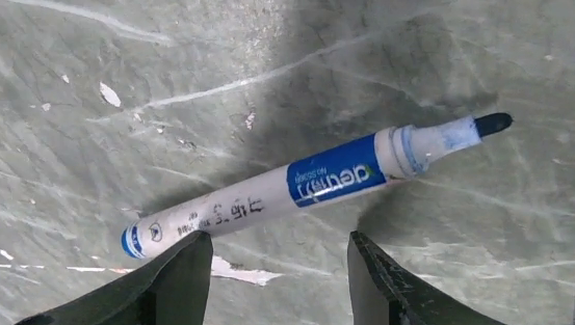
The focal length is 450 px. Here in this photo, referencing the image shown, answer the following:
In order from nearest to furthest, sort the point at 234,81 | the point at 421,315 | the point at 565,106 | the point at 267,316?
the point at 421,315 → the point at 565,106 → the point at 234,81 → the point at 267,316

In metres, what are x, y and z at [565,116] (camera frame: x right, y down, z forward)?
(0.066, -0.011, 0.105)

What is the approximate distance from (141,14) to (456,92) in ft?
0.276

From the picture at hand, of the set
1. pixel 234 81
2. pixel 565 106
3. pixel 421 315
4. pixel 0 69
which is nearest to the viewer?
pixel 421 315

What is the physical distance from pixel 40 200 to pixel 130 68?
0.093 meters

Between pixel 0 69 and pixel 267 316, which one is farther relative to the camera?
pixel 267 316

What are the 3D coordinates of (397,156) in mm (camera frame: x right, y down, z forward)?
(27, -1, 110)

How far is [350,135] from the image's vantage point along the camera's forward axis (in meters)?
0.126

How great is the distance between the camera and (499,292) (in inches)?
5.78

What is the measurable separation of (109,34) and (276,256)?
9.4cm

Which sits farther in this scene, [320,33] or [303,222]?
[303,222]

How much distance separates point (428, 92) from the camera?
0.112m

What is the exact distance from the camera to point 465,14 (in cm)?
9.9

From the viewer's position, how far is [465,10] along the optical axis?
0.098 m

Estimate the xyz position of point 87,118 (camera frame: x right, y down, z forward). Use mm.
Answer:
(-66, -14, 152)

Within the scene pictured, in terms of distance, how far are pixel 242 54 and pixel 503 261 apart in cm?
10.1

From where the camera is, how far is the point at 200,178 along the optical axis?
15.4 centimetres

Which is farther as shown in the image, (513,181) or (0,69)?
(0,69)

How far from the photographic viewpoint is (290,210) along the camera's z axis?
13.0 cm

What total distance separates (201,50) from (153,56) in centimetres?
1.5

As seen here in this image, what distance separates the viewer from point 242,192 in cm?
13.6

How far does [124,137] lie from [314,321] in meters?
0.107

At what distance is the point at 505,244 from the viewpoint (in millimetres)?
134
